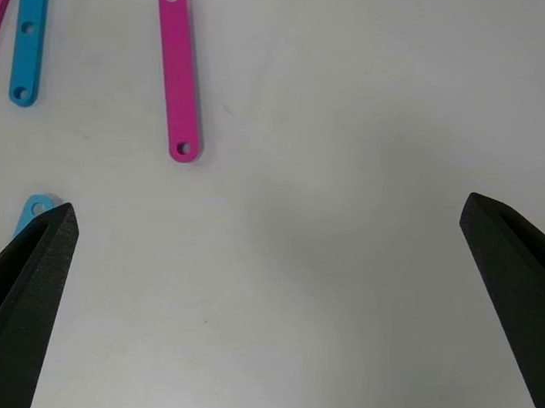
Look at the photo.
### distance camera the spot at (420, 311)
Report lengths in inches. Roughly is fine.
Depth: 13 inches.

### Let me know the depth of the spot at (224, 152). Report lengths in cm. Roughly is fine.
The spot at (224, 152) sits about 35 centimetres away.

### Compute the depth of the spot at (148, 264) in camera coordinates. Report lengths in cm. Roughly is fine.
It's 33 centimetres away.

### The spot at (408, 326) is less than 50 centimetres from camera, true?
Yes.

